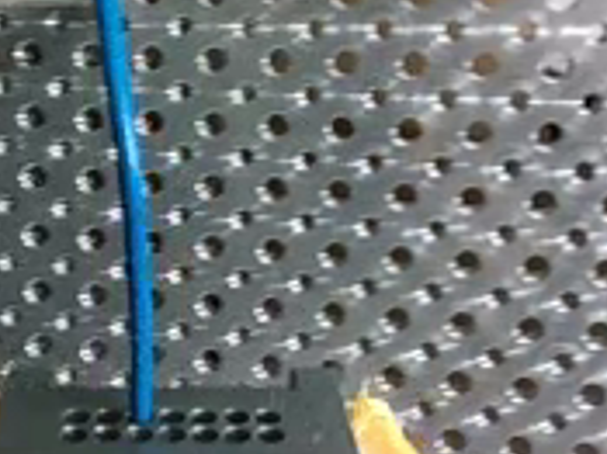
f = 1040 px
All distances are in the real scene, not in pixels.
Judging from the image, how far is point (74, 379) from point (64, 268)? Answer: 1.6 inches
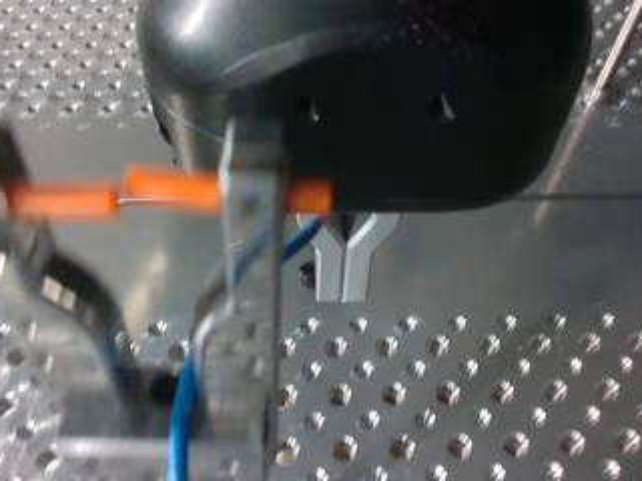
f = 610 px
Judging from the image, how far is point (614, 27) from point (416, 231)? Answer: 9.0 inches
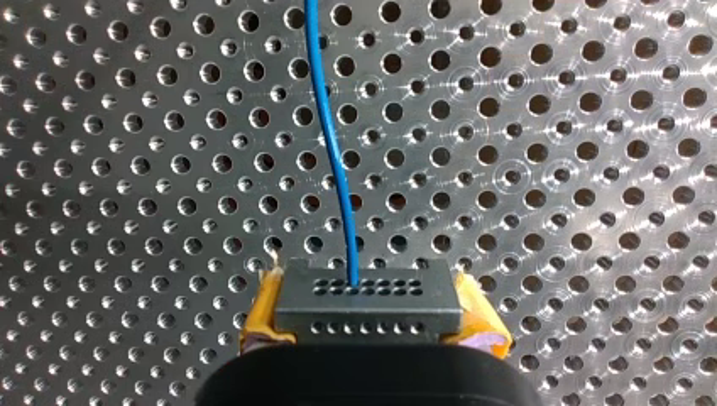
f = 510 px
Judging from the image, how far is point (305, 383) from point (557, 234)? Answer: 7.0 inches
